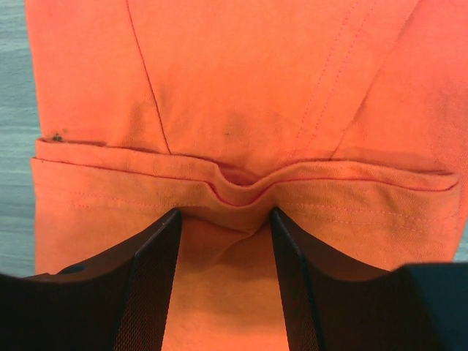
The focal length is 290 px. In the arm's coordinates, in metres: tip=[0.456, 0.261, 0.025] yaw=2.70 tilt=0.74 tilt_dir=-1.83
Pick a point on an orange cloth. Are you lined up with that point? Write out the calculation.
Orange cloth: pixel (223, 111)
Spot straight below the gripper: (224, 214)
Gap right in the picture ≈ 0.001 m
Gap up in the picture ≈ 0.052 m
Picture right, in the arm's axes = (cos(yaw), sin(yaw)) = (cos(2.70), sin(2.70)) = (-0.904, 0.427)
Picture up, in the arm's axes = (-sin(yaw), cos(yaw)) = (-0.427, -0.904)
Move = gap right * picture right + gap up * picture up = 0.001 * (-0.904, 0.427) + 0.052 * (-0.427, -0.904) = (-0.023, -0.047) m
Goal = tip + move = (0.456, 0.261) + (-0.023, -0.047) = (0.433, 0.214) m
Distance to move = sqrt((-0.023)^2 + (-0.047)^2) = 0.052 m
Lined up (within 0.02 m)? 0.052 >= 0.02, so no
